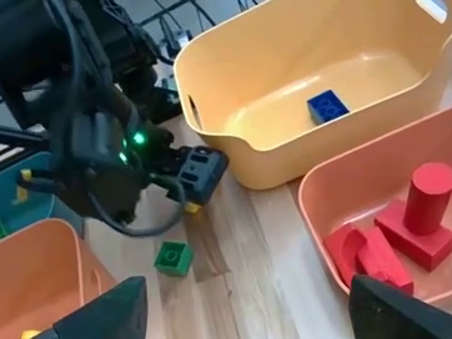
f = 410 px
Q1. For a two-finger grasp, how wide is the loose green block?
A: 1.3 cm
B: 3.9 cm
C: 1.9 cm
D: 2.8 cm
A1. B

